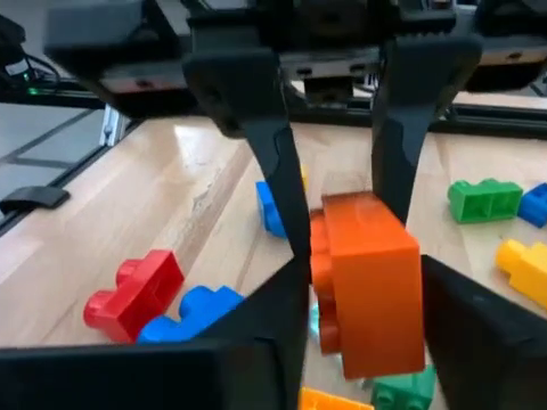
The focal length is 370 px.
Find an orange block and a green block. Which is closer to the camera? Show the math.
Orange block: pixel (366, 256), depth ≈ 8.1 cm
Green block: pixel (484, 203), depth ≈ 35.9 cm
Depths: 8.1 < 35.9
Closer: orange block
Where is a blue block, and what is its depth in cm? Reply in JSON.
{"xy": [544, 199], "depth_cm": 36.4}
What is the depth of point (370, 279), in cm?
8.2
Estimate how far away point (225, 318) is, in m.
0.068
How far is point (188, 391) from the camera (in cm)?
3.5
